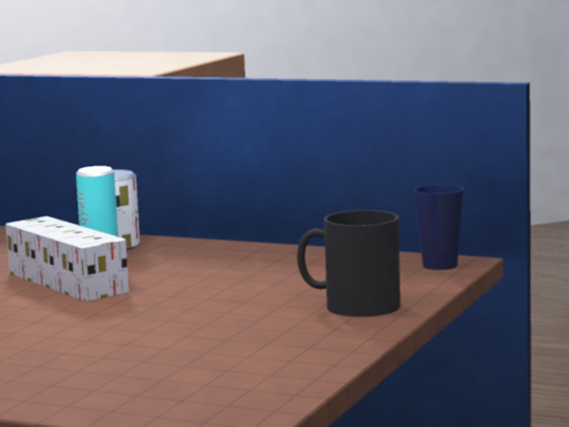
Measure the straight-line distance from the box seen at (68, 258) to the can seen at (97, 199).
0.17 m
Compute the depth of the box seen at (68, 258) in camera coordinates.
1.96 m
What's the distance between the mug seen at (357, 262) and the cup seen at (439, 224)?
0.24 m
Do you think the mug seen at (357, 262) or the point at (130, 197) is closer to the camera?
the mug seen at (357, 262)
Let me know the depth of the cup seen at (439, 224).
2.01 m
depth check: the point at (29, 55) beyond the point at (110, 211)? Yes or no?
yes
